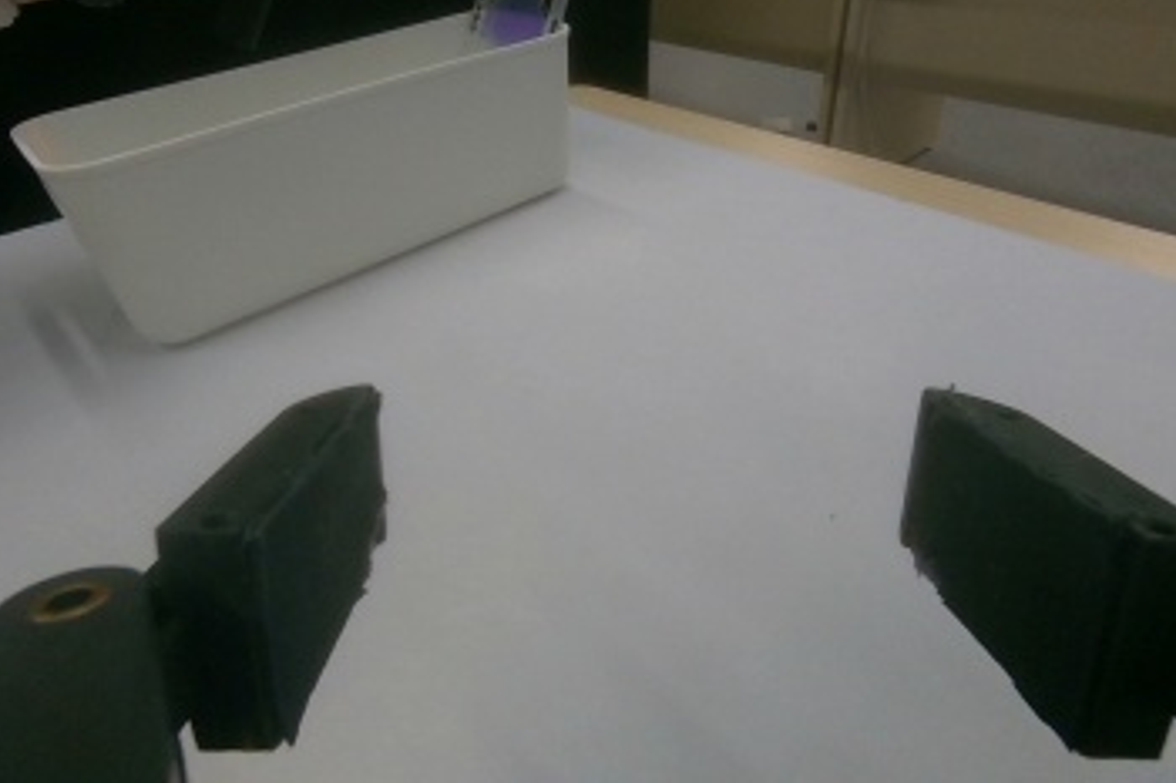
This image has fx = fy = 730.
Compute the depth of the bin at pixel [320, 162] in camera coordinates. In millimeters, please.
346
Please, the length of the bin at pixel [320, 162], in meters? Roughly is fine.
0.26
